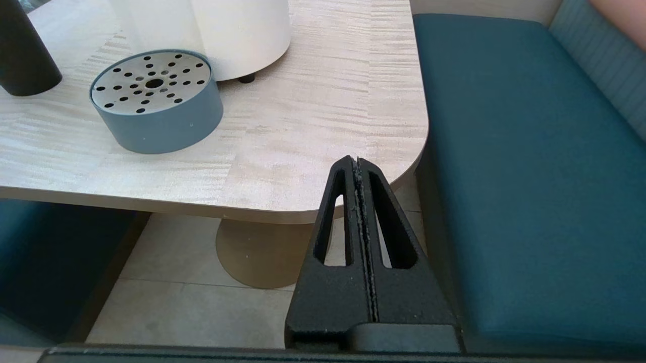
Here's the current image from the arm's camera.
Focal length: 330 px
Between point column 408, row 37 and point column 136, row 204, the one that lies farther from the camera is point column 408, row 37.
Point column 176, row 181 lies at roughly 12.3 inches from the camera.
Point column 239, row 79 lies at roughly 16.6 inches from the camera.
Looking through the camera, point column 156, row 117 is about 12.1 inches away.
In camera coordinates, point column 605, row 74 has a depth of 38.0 inches.
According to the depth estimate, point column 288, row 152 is 13.4 inches from the camera.
